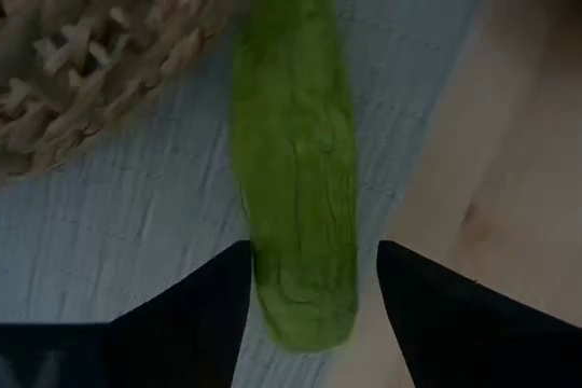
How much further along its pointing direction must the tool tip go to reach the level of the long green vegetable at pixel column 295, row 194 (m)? 0.008
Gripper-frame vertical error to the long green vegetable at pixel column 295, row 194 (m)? 0.018 up
